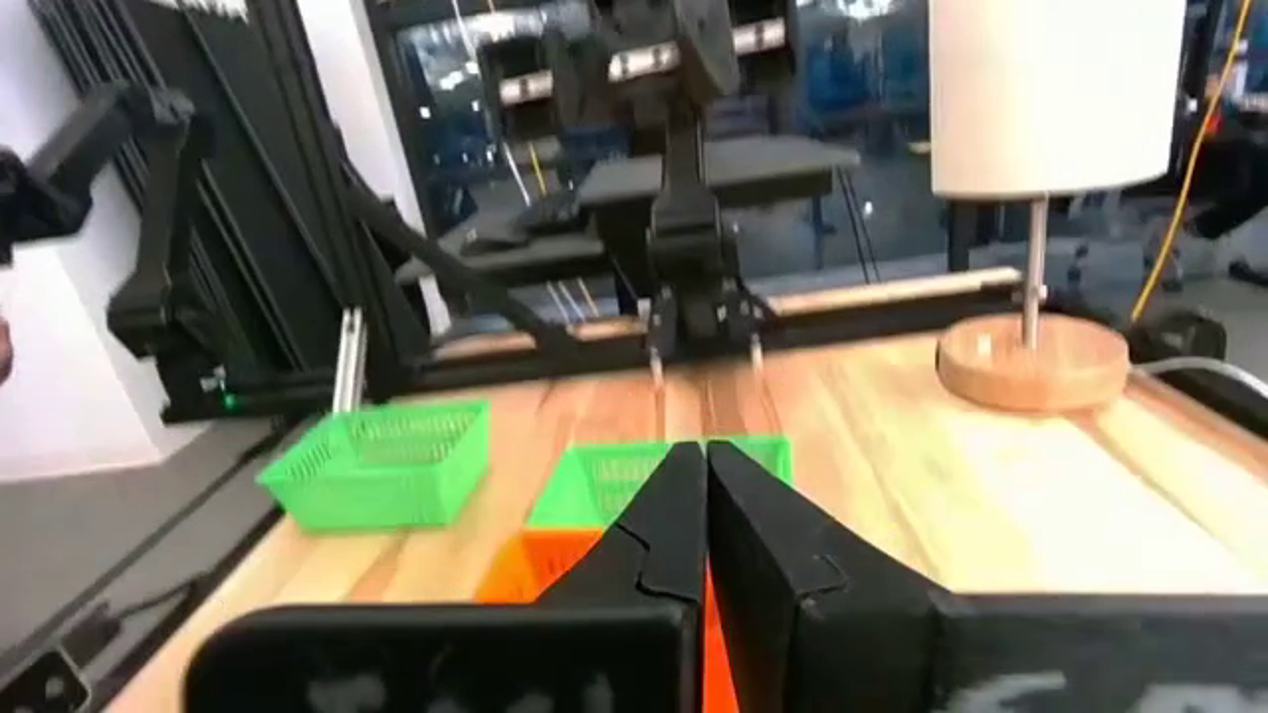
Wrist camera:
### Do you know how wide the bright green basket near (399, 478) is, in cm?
approx. 16.4 centimeters

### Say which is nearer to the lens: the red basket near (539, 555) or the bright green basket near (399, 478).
the red basket

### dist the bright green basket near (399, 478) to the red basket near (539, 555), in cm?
approx. 16.9 centimeters

